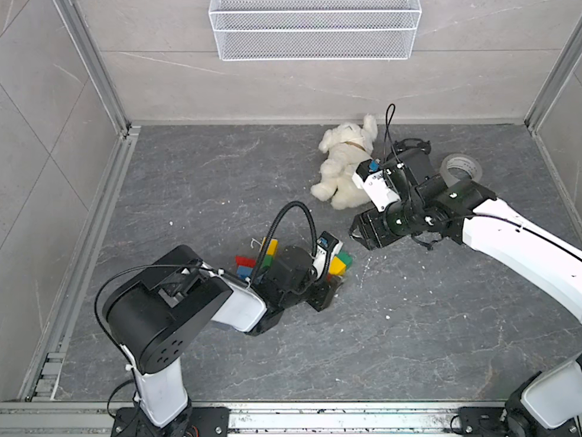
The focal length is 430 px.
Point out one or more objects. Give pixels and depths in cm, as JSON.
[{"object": "white plush dog toy", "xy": [344, 143], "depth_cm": 107.2}]
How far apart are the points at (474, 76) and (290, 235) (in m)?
0.65
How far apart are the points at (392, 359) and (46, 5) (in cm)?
102.5
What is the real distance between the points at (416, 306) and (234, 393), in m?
0.40
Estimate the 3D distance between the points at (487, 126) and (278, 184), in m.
0.63
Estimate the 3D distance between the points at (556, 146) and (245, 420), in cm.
103.6
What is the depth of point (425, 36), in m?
1.05
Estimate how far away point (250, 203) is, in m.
1.06
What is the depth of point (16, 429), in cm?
76.7
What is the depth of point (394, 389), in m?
0.80
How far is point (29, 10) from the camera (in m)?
0.85
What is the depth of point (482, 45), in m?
1.08
